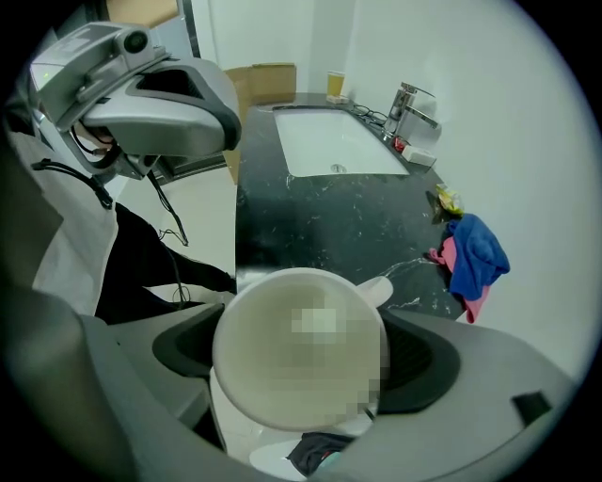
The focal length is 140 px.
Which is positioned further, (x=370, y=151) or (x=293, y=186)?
(x=370, y=151)

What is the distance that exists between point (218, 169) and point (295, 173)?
1.576m

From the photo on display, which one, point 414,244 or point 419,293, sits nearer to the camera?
point 419,293

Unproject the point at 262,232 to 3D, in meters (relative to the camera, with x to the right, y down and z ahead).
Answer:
(-0.045, -0.012, 0.181)

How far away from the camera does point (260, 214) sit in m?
0.193

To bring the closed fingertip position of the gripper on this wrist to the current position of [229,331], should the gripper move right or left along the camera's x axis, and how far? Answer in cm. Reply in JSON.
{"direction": "left", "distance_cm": 3.4}

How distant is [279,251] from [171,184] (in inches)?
78.36

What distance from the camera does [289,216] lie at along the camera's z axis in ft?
0.631

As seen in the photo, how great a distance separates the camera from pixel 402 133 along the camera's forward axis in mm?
327

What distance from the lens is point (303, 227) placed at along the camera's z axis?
0.609ft

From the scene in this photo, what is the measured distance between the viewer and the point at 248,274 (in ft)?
0.519

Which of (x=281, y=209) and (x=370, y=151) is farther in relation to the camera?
(x=370, y=151)

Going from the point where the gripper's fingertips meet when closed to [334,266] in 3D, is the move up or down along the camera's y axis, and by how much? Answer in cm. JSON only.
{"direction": "up", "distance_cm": 2.2}

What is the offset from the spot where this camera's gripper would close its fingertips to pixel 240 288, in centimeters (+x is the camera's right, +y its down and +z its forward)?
(-5.7, 0.1, 4.4)

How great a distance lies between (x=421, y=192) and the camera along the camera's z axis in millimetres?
228

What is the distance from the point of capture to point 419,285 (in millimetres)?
155

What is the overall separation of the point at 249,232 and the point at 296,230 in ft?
0.202

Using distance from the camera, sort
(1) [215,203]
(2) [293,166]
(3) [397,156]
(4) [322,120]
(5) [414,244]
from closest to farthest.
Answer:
(5) [414,244] → (2) [293,166] → (3) [397,156] → (4) [322,120] → (1) [215,203]

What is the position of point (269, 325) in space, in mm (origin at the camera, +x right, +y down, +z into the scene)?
(-19, 57, 87)

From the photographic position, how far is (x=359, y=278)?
0.526 ft

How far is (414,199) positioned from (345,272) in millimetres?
208

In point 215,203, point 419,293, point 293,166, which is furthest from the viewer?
point 215,203

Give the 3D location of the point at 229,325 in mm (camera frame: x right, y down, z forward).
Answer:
(-42, 51, 75)

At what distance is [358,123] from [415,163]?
23.1cm

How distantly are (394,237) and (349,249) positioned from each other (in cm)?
7.7

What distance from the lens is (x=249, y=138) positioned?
28.4cm

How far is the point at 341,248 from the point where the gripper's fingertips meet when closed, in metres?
0.104
